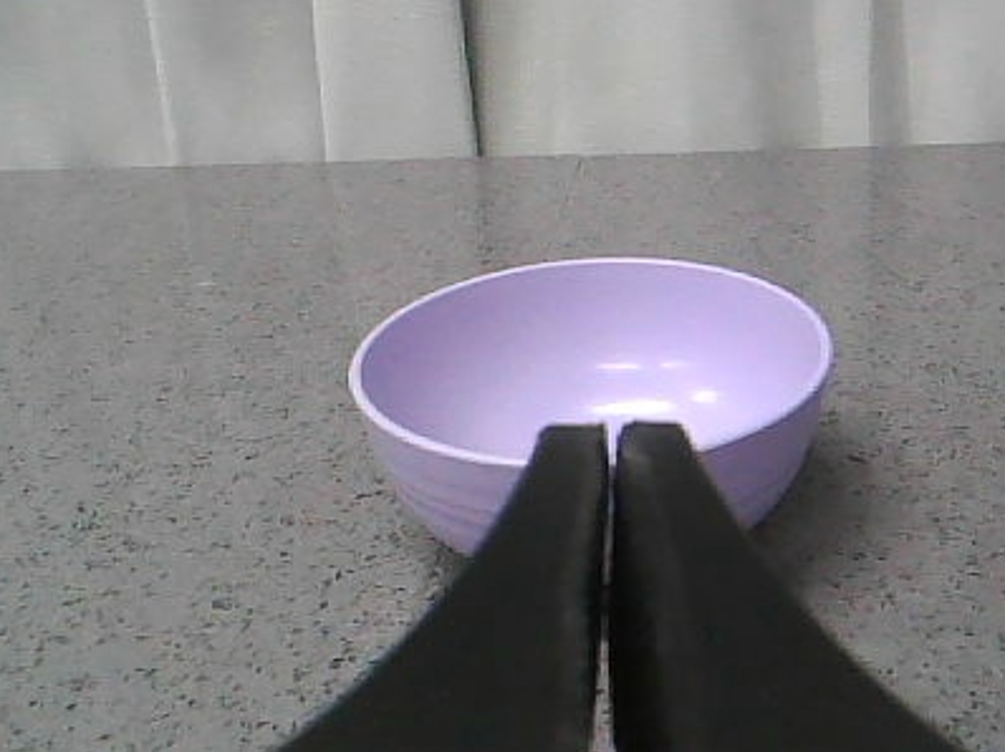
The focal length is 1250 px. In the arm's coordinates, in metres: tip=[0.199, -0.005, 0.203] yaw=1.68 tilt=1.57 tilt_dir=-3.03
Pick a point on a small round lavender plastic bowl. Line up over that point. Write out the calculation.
Small round lavender plastic bowl: pixel (496, 357)
Spot straight below the gripper: below the picture
Error right in the picture ≈ -0.036 m
Error up in the picture ≈ 0.254 m
Picture right, in the arm's axes = (cos(yaw), sin(yaw)) = (cos(1.68), sin(1.68)) = (-0.109, 0.994)
Picture up, in the arm's axes = (-sin(yaw), cos(yaw)) = (-0.994, -0.109)
Move = error right × picture right + error up × picture up = -0.036 × (-0.109, 0.994) + 0.254 × (-0.994, -0.109) = (-0.249, -0.063) m
New position = tip + move = (0.199, -0.005) + (-0.249, -0.063) = (-0.050, -0.068) m
Length of the move = √((-0.249)² + (-0.063)²) = 0.257 m
Lined up already (within 0.02 m)? 0.257 ≥ 0.02, so no
